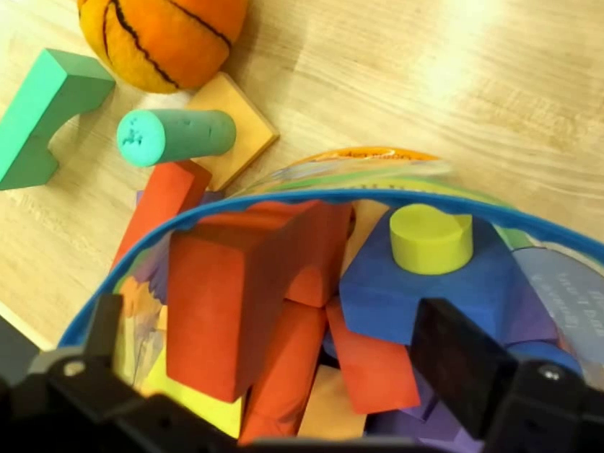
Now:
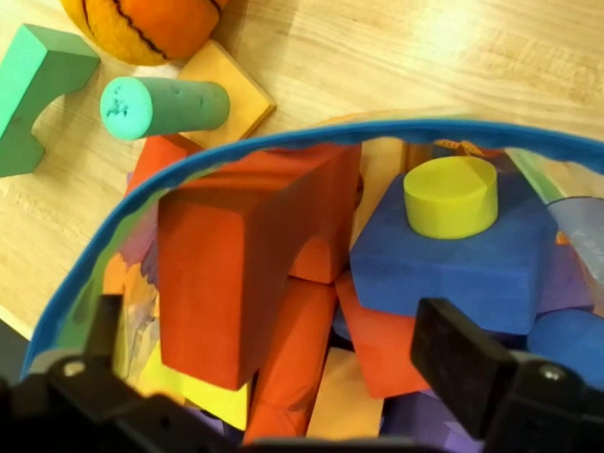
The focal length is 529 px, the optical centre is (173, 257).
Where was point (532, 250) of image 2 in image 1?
[499, 289]
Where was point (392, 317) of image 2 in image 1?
[375, 340]
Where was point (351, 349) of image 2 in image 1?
[338, 368]
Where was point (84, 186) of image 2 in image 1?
[94, 200]
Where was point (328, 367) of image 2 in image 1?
[317, 383]
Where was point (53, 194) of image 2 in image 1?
[64, 206]
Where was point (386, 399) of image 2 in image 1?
[368, 415]
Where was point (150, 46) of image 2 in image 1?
[164, 77]
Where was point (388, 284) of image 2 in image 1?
[372, 312]
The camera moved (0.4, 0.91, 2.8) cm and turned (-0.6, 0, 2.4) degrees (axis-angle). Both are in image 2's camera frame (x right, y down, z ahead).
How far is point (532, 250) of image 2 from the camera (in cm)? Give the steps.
Same point in image 1: (499, 289)
Lens distortion: small
Corrected for the turn = (499, 289) rotated by (0.6, 0, -2.4) degrees = (500, 270)
Shift in x = 500 − 532 = -32 px
Pixels from centre = 500 − 173 = 327 px
Depth = (focal length × move right − pixels from centre × move ahead) / shift = (529 × 0.4 − 327 × 2.8) / (-32) = (211.6 − 915.6) / (-32) = -704 / (-32) = 22.0 cm
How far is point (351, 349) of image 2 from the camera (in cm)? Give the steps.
Same point in image 1: (338, 368)
Lens distortion: small
Corrected for the turn = (338, 368) rotated by (0.6, 0, -2.4) degrees = (342, 355)
Shift in x = 342 − 351 = -9 px, too small to triangulate
Depth ≈ 35.4 cm
